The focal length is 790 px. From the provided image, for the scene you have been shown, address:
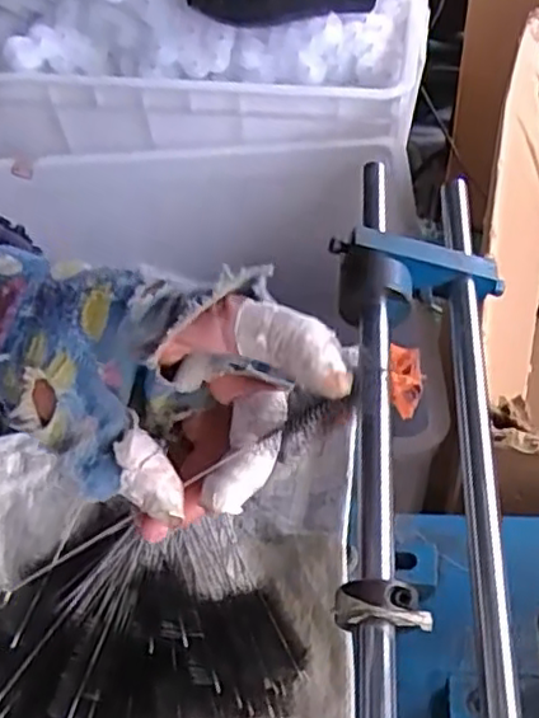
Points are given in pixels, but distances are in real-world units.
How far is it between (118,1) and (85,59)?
0.079m

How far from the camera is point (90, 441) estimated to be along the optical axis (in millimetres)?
248

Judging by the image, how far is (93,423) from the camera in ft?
0.822

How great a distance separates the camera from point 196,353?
0.249 metres

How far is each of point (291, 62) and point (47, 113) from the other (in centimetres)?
29.6

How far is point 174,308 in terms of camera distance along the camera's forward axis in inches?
9.16

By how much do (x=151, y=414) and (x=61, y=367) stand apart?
38 millimetres

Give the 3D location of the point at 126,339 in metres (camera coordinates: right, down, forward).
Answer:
(-0.044, -0.005, 0.244)

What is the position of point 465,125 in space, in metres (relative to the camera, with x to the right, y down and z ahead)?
(0.329, -0.388, 1.309)

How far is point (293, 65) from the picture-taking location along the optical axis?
3.105 ft

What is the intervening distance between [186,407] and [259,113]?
704 mm

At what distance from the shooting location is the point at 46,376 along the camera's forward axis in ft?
0.815

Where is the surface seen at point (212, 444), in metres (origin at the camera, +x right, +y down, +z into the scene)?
(-0.020, 0.030, 0.277)

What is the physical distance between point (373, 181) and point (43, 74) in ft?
1.966

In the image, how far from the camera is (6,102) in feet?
3.133

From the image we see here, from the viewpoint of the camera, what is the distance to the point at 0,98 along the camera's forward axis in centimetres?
95.5

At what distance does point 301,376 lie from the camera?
223mm

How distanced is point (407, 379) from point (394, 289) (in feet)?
0.310
